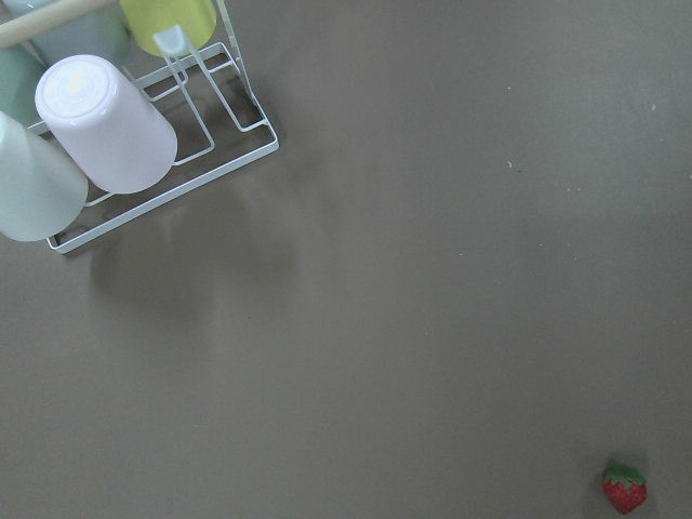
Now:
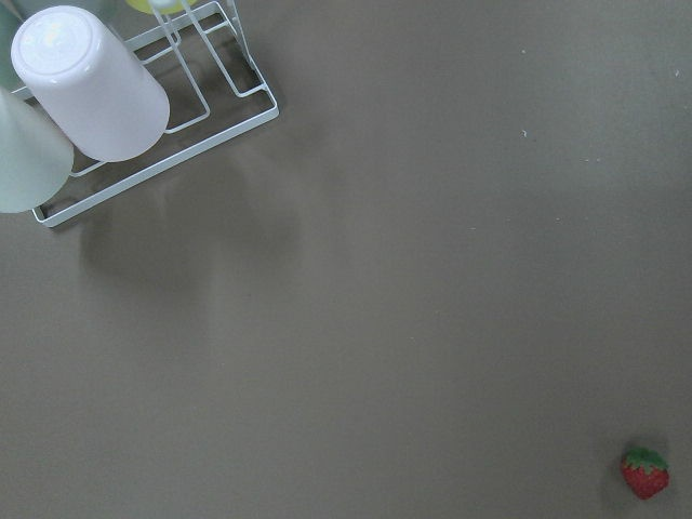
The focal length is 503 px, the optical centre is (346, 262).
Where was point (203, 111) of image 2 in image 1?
[208, 145]
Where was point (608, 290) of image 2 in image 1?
[589, 313]
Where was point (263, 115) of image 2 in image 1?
[264, 148]
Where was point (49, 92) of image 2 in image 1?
[68, 133]
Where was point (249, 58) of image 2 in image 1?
[251, 95]
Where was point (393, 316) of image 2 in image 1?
[385, 337]
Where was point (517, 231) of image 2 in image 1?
[502, 257]
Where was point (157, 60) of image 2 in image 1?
[165, 97]
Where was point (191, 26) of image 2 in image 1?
[197, 66]
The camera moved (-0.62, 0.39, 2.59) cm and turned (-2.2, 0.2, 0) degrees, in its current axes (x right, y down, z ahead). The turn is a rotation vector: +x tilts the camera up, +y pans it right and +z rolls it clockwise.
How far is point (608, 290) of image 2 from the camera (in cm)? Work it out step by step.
In image 1: (589, 313)
Lens distortion: small
Without the rotation = (589, 313) rotated by (2.2, -0.2, 0) degrees = (586, 293)
Shift in x = 586 − 608 = -22 px
Pixels from centre = 586 − 346 = 240 px
Depth = (focal length × move right − pixels from centre × move ahead) / shift = (503 × (-0.62) − 240 × 2.59) / (-22) = (-311.86 − 621.6) / (-22) = -933.46 / (-22) = 42.4 cm
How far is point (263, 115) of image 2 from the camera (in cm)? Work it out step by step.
In image 1: (264, 148)
Lens distortion: small
Without the rotation = (264, 148) rotated by (2.2, -0.2, 0) degrees = (261, 127)
Shift in y = 127 − 115 = 12 px
Pixels from centre = 127 − 262 = -135 px
Depth = (focal length × move down − pixels from centre × move ahead) / shift = (503 × 0.39 − (-135) × 2.59) / 12 = (196.17 − (-349.65)) / 12 = 545.82 / 12 = 45.5 cm
